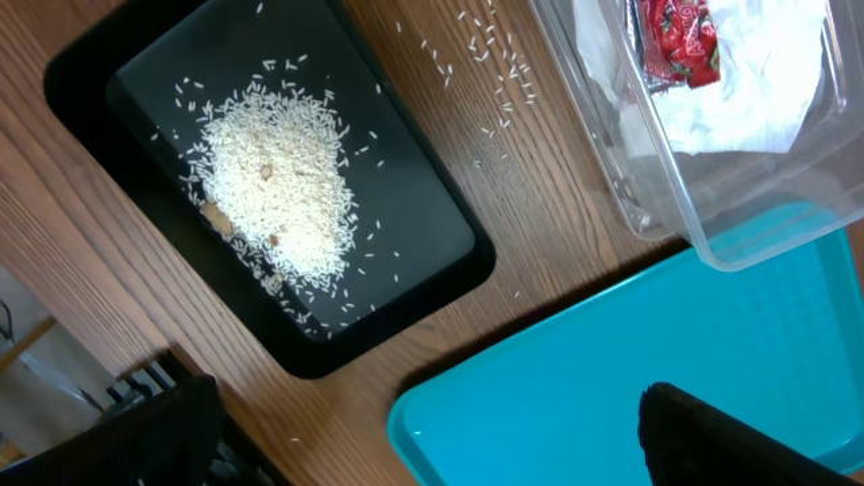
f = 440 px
(1) In the image, to point at the black tray at [166, 41], up or down for the end effector?
1: down
2: up
Solution: 2
(2) The red wrapper at [679, 34], relative to the gripper: left side or right side?
1: left
2: right
Solution: 2
(3) How far forward until the jaws are level with the black tray at [166, 41]?
1: 0.438 m
2: 0.253 m
Solution: 2
(4) left or right for the black tray at [166, 41]
1: right
2: left
Solution: 2
(5) how far in front of the tool tip is the red wrapper at [679, 34], along the approach
1: 0.231 m
2: 0.121 m
Solution: 1
(6) quick one: wrist camera frame, up or down for the fingers to point at the red wrapper at [679, 34]
1: down
2: up
Solution: 2
